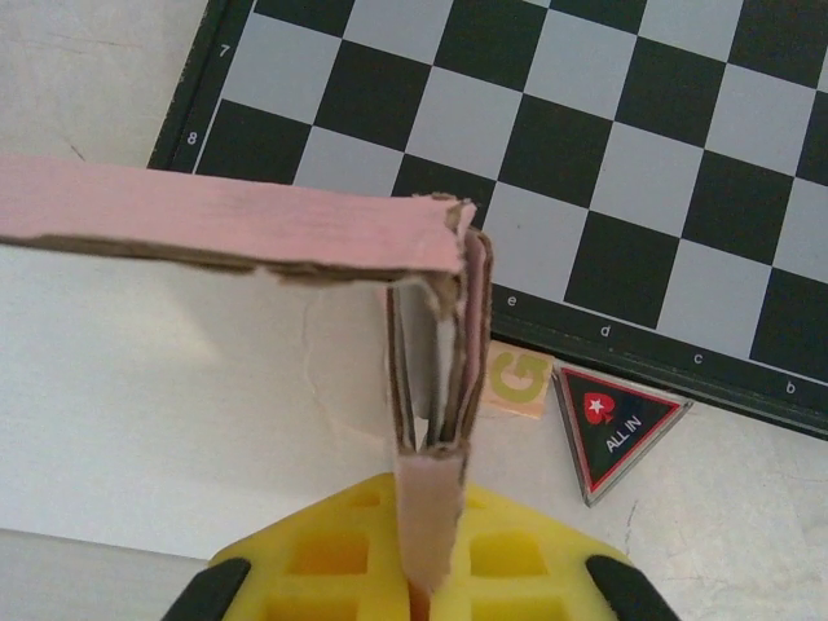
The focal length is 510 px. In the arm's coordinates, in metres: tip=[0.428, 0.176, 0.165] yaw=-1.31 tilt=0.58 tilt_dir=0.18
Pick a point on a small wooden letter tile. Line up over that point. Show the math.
Small wooden letter tile: at (518, 384)
Where the gripper would land: (401, 435)
Offset right in the image: about 0.054 m
Offset up in the image: about 0.019 m
Image right, in the arm's axes = (cos(yaw), sin(yaw)) = (cos(-1.31), sin(-1.31)) = (0.258, -0.966)
Image up, in the arm's axes = (-sin(yaw), cos(yaw)) = (0.966, 0.258)
Move = offset right * image right + offset up * image up = 0.054 * (0.258, -0.966) + 0.019 * (0.966, 0.258) = (0.032, -0.047) m
Goal = tip + move = (0.428, 0.176) + (0.032, -0.047) = (0.460, 0.129) m
Length of the move = sqrt(0.032^2 + (-0.047)^2) = 0.057 m
Lined up before moving (within 0.02 m)? 0.057 >= 0.02, so no
